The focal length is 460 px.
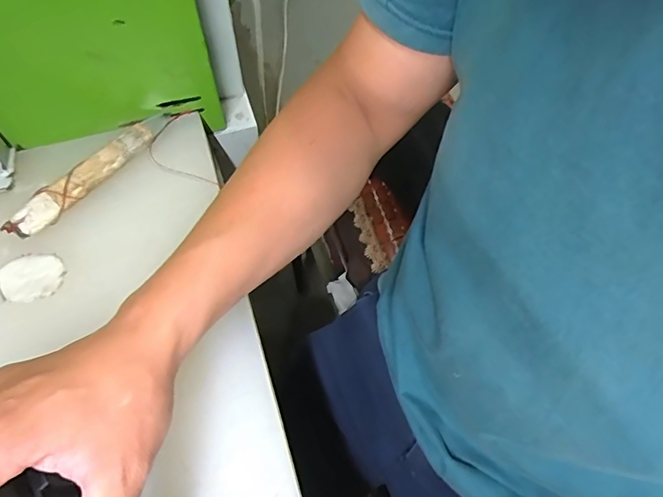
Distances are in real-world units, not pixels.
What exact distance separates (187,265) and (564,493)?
323mm

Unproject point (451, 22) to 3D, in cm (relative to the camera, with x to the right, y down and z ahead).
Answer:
(7.2, -13.7, 27.8)

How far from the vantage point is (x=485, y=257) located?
0.287m

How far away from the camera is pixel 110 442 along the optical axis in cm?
22.0

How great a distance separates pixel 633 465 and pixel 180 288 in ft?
0.910

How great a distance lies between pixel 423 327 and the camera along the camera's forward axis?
1.147 ft

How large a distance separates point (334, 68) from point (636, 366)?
27.9 centimetres

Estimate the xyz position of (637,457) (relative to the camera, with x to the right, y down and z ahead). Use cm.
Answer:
(16.9, 11.6, 25.6)

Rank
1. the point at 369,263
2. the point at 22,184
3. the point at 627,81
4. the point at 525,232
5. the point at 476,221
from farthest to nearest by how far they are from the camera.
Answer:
the point at 369,263
the point at 22,184
the point at 476,221
the point at 525,232
the point at 627,81

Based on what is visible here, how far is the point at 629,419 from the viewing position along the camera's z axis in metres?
0.250

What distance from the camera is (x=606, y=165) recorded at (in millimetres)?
203

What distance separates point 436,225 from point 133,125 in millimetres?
292

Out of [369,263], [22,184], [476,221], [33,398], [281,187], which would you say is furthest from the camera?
[369,263]

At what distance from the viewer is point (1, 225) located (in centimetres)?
37.6

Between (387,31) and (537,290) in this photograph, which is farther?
(387,31)

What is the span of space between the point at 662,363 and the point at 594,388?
44 mm

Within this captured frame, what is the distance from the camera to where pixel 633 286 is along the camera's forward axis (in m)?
0.217

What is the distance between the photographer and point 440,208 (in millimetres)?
319

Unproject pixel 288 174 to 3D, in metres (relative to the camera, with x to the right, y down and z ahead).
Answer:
(-0.030, -0.052, 0.320)

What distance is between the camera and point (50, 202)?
38.2 cm

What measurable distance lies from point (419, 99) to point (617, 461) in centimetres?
26.5

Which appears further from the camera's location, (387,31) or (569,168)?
(387,31)

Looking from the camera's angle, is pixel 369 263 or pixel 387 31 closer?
pixel 387 31
